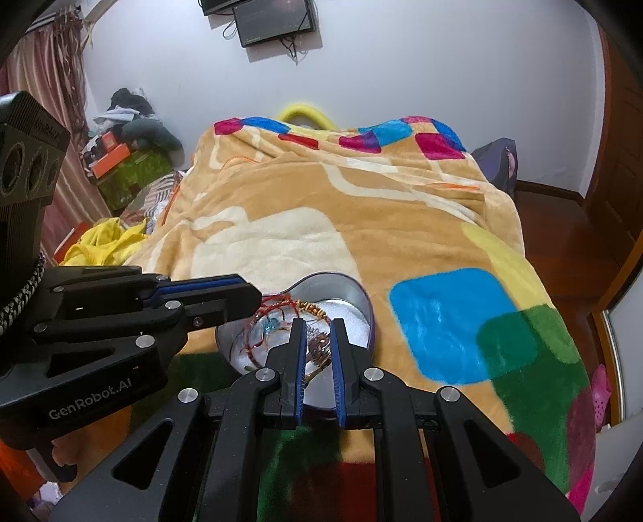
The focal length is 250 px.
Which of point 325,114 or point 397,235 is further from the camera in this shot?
point 325,114

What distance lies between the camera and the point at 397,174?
1.535 feet

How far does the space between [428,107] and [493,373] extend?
1378 mm

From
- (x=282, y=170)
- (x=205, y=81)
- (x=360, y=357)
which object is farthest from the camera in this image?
(x=205, y=81)

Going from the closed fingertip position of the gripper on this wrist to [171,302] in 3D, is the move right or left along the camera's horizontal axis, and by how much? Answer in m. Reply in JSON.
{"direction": "left", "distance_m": 0.062}

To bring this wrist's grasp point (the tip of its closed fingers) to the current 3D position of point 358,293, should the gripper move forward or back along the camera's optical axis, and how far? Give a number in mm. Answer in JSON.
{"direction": "forward", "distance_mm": 30}

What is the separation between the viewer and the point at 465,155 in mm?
472

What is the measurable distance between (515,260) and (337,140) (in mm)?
591

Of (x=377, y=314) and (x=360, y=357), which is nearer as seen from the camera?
(x=360, y=357)

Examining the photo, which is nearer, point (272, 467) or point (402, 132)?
point (272, 467)

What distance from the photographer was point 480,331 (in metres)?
0.145

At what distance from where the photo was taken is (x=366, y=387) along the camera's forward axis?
0.074 m

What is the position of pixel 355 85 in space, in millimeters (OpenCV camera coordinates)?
(220, -941, 1031)

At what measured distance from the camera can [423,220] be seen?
246 millimetres

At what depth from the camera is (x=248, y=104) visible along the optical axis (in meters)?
1.200

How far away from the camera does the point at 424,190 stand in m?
0.360

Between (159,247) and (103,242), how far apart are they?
1.534 ft

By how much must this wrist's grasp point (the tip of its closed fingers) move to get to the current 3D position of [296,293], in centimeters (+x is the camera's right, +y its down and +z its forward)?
(-1.3, -1.8, 4.2)

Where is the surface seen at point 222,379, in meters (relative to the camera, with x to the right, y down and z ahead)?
(-0.064, 0.080, 0.154)

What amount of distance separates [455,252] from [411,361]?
113 millimetres

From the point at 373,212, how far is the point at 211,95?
1504 mm

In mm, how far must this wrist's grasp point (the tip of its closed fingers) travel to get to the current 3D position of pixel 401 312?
78

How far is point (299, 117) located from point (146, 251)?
1220 millimetres

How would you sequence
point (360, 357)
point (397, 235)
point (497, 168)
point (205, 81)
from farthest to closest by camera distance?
1. point (205, 81)
2. point (497, 168)
3. point (397, 235)
4. point (360, 357)

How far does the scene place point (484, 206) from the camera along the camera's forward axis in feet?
1.115

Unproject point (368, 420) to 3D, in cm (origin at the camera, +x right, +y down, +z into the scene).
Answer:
(1.7, 4.8, 6.5)

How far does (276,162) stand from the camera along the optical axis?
13.69 inches
